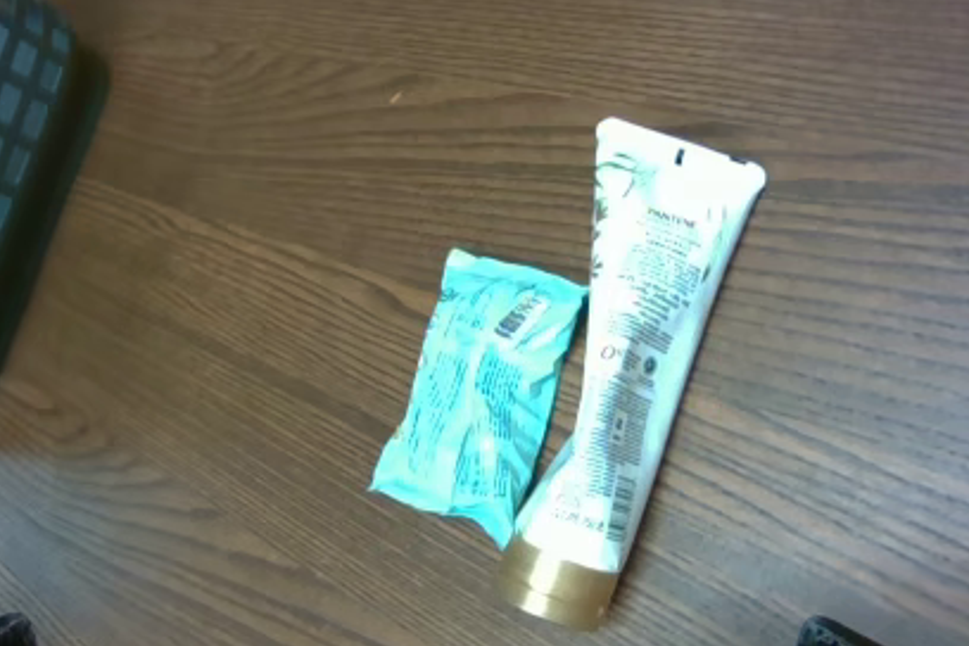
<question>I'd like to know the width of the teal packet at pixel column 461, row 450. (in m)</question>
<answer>0.063 m</answer>
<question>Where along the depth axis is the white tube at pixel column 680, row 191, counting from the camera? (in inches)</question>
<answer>12.4 in</answer>
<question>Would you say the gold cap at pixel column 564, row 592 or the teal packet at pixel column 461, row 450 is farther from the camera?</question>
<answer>The teal packet</answer>
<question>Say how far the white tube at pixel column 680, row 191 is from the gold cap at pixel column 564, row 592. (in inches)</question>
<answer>6.6 in</answer>
